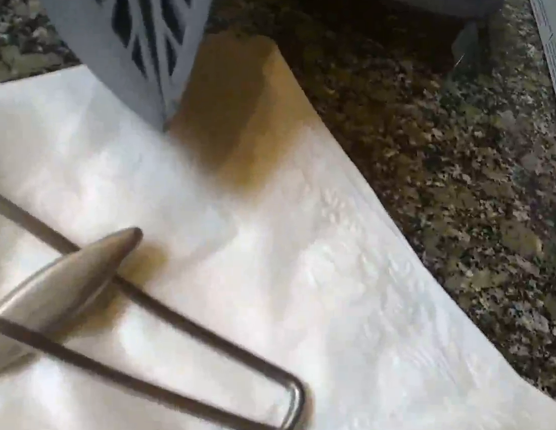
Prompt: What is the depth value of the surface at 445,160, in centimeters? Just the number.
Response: 25.6

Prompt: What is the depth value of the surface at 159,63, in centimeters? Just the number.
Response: 11.5

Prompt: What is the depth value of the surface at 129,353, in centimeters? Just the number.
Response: 11.7

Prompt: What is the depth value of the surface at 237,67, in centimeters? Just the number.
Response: 17.8

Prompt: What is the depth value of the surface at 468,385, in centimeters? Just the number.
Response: 13.9

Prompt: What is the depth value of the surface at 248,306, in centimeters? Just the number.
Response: 13.4

